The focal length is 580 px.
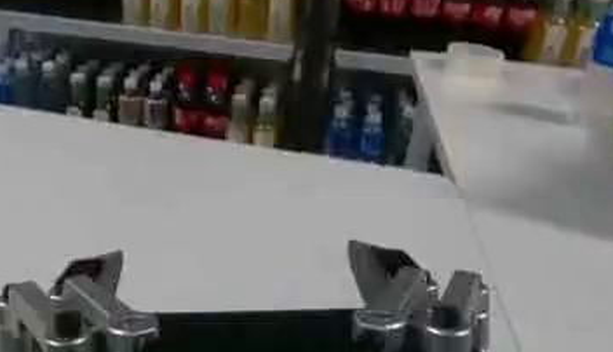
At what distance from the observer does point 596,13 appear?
1338mm

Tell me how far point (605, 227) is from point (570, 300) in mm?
158

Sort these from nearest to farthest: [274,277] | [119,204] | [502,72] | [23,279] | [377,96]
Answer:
[23,279] < [274,277] < [119,204] < [502,72] < [377,96]

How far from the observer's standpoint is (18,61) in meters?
1.40

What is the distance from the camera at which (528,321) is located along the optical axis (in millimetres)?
462

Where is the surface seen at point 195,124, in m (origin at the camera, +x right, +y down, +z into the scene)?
(-0.284, -0.131, 1.443)

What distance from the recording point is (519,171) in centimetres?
71.8

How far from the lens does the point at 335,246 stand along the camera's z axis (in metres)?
0.51

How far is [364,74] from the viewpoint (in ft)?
5.19

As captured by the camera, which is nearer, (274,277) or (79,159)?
(274,277)

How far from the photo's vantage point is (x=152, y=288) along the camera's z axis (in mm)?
420

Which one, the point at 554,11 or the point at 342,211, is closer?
the point at 342,211

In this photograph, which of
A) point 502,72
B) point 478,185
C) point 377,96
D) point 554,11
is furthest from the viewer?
point 377,96

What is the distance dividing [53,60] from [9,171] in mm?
1100

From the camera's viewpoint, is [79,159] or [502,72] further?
[502,72]

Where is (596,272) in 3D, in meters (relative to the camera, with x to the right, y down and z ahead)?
(0.246, 0.082, 0.539)

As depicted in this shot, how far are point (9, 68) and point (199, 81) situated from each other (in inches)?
20.26

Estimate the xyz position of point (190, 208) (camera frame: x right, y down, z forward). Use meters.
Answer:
(-0.108, 0.030, 0.526)

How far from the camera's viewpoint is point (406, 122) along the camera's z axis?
1.43 metres

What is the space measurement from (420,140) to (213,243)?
83.0 cm

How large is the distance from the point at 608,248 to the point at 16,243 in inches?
20.81

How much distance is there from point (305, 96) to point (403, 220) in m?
0.81

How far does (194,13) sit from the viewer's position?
53.08 inches
